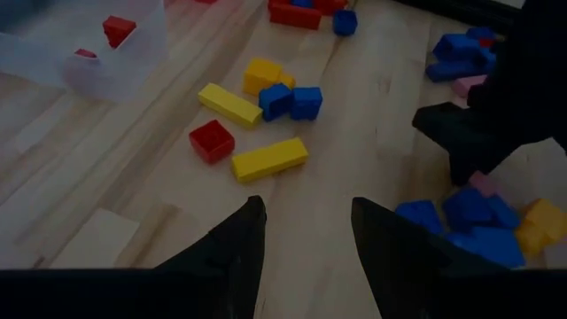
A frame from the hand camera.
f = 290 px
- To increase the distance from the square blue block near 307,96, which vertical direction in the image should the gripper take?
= down
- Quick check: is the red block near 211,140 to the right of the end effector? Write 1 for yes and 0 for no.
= 0
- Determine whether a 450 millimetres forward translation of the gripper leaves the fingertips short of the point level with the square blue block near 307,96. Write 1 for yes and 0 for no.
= 0
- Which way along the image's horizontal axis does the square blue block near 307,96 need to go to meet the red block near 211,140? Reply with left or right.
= left
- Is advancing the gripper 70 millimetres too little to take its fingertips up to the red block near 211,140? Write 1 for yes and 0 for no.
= 1
